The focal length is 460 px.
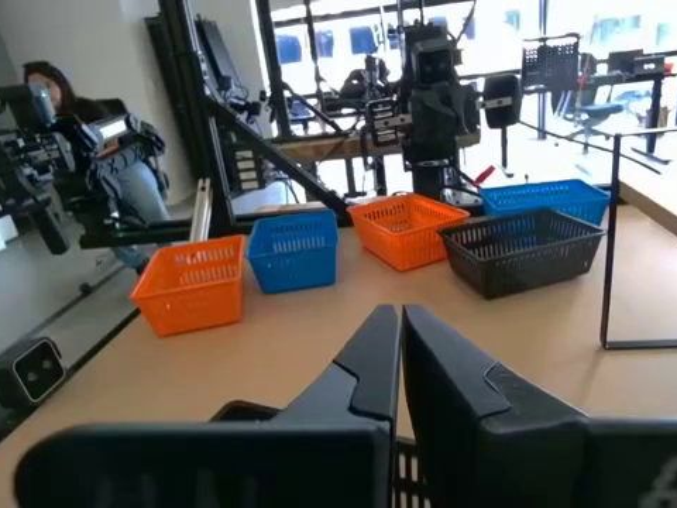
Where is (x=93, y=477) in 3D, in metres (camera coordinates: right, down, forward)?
(-0.019, 0.017, 0.037)

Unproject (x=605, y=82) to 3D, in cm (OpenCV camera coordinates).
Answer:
(196.4, -126.1, 327.7)

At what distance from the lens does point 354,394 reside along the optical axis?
0.066 metres

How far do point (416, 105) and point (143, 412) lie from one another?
1.443ft

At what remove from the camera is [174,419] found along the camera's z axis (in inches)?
14.88

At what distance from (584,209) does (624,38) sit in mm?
3512

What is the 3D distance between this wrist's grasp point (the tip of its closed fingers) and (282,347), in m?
0.360

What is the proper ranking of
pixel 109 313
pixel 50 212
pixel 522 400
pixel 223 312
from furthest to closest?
1. pixel 50 212
2. pixel 109 313
3. pixel 223 312
4. pixel 522 400

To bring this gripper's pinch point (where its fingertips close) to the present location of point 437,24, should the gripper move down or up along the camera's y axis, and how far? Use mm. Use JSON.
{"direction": "up", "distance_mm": 309}

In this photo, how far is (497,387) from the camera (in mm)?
67

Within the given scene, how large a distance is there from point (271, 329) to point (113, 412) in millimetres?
160

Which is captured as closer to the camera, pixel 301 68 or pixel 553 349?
pixel 553 349

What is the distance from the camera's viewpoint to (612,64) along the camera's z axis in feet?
10.705

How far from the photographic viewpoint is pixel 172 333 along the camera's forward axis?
51.1 centimetres

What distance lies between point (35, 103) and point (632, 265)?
0.782 m

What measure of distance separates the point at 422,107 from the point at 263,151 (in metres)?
0.280

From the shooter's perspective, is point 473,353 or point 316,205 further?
point 316,205

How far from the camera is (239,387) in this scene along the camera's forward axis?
1.332 feet

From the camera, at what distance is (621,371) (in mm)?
351

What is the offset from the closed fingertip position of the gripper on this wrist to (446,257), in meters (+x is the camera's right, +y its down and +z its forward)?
(0.122, -0.015, 0.480)

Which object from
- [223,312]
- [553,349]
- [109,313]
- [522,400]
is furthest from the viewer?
[109,313]

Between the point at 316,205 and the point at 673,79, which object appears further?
the point at 673,79

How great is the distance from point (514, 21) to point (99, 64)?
9.657 feet

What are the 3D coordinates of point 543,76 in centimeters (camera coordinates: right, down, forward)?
(145.5, -125.5, 319.2)

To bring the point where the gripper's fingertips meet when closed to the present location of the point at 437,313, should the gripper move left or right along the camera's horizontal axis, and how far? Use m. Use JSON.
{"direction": "right", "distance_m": 0.085}

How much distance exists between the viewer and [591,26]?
10.654 feet

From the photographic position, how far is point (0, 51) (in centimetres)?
320.2
